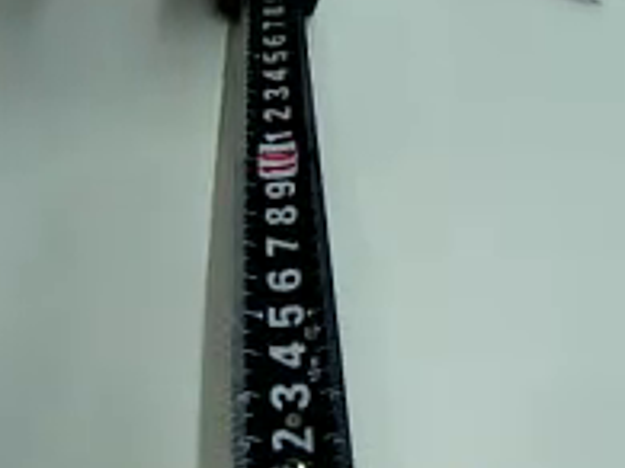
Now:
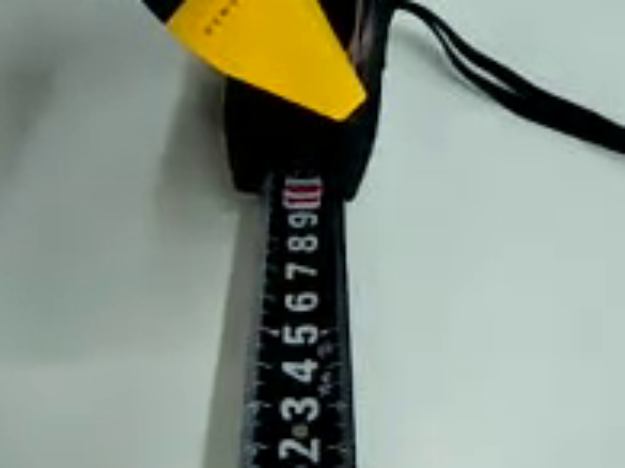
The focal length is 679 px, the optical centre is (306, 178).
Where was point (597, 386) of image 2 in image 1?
[513, 133]
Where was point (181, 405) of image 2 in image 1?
[180, 147]
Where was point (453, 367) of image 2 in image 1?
[393, 117]
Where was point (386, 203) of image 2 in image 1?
[336, 15]
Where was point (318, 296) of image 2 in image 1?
[282, 48]
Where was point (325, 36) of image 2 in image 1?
out of view
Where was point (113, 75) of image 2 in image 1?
out of view
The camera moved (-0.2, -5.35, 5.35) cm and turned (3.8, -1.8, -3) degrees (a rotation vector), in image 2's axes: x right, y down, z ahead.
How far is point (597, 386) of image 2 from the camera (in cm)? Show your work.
In image 1: (513, 133)
Lens distortion: too large to triangulate
Depth by eye: about 16.8 cm
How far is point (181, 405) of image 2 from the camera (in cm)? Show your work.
In image 1: (180, 147)
Lens distortion: too large to triangulate
Depth by eye: about 15.9 cm
